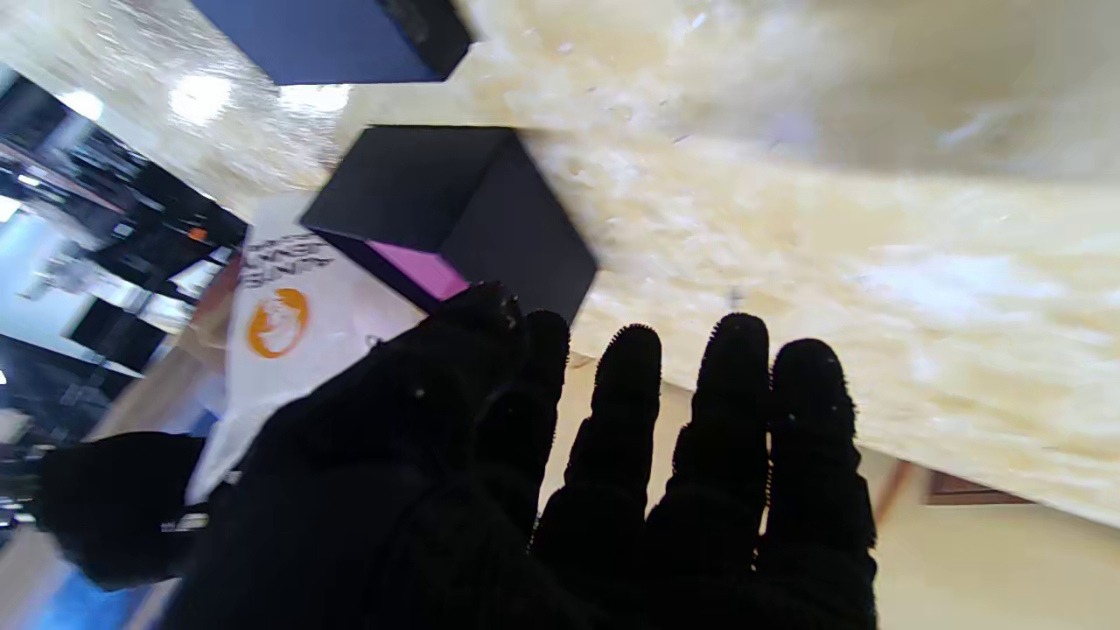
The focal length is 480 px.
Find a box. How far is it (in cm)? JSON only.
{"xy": [437, 208], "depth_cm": 22.9}
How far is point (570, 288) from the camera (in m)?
0.31
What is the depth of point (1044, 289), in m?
0.17
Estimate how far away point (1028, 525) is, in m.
0.36
